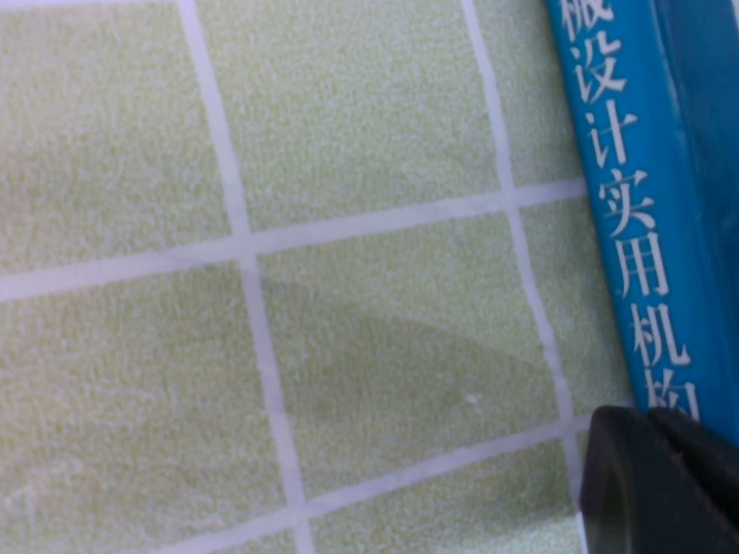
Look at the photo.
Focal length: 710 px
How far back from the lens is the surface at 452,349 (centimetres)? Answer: Roughly 11.5 centimetres from the viewpoint.
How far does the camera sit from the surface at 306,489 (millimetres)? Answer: I'd estimate 105 millimetres.
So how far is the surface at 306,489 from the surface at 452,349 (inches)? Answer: roughly 1.2 inches
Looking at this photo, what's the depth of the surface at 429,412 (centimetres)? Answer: Around 11.3 centimetres.
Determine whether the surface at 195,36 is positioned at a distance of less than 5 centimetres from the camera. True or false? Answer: false
